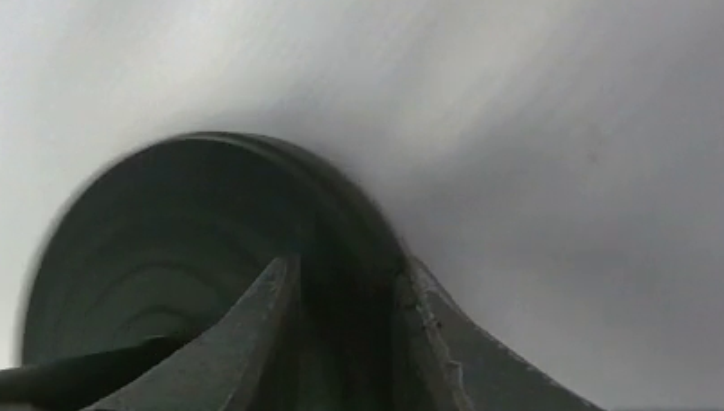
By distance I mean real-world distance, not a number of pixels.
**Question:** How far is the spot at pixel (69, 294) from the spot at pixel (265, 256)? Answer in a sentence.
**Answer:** The estimated distance from the spot at pixel (265, 256) to the spot at pixel (69, 294) is 2.3 inches.

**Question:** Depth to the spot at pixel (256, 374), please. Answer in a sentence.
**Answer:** The distance from the camera to the spot at pixel (256, 374) is 3.5 inches.

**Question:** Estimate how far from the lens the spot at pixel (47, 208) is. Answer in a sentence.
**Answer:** The spot at pixel (47, 208) has a depth from the camera of 8.5 inches.

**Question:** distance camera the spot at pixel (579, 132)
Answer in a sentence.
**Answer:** The spot at pixel (579, 132) lies at roughly 5.9 inches from the camera.

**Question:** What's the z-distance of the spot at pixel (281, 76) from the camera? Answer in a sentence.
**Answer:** Seen from the camera, the spot at pixel (281, 76) lies at a depth of 7.2 inches.

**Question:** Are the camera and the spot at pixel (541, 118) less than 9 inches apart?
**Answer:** yes

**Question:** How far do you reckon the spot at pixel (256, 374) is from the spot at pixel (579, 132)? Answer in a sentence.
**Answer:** distance from the spot at pixel (256, 374) to the spot at pixel (579, 132) is roughly 3.5 inches

